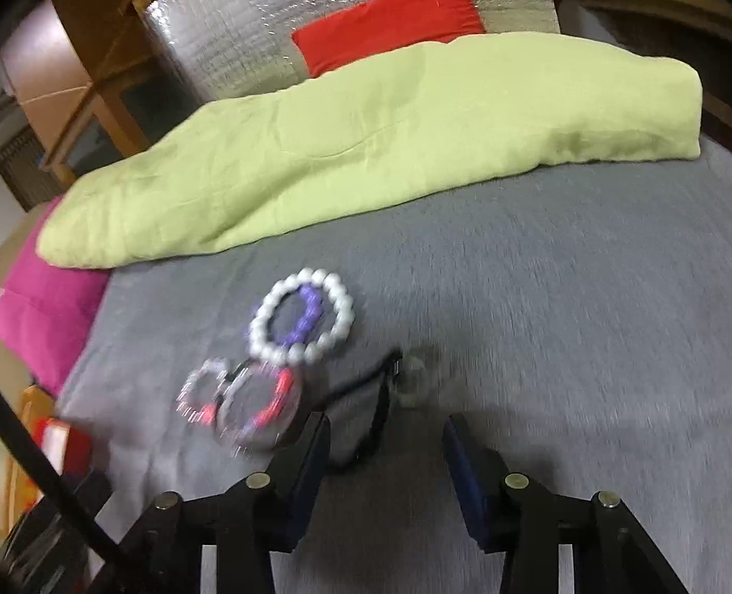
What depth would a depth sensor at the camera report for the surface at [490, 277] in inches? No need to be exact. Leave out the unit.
7
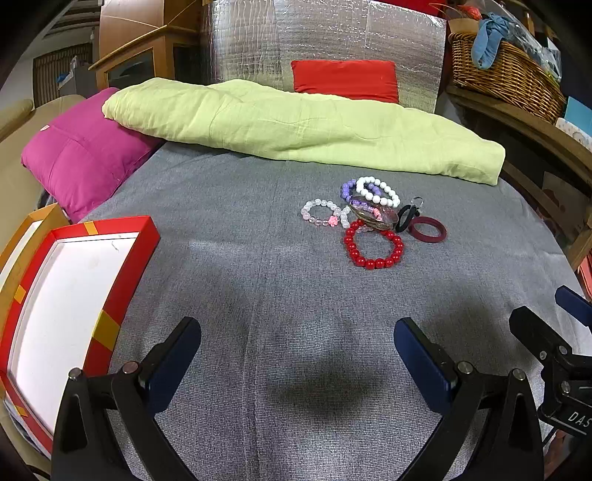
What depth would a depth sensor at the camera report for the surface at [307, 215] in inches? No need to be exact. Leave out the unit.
10
